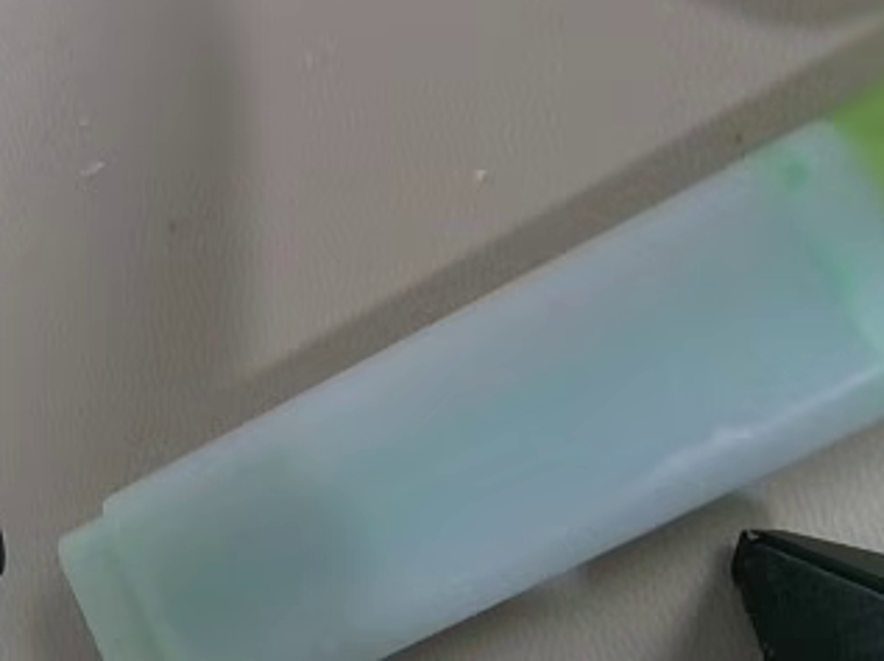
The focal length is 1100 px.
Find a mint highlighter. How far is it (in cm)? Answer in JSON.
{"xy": [525, 439], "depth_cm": 9.0}
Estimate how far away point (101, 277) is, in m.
0.11
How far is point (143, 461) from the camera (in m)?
0.11
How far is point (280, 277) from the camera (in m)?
0.11
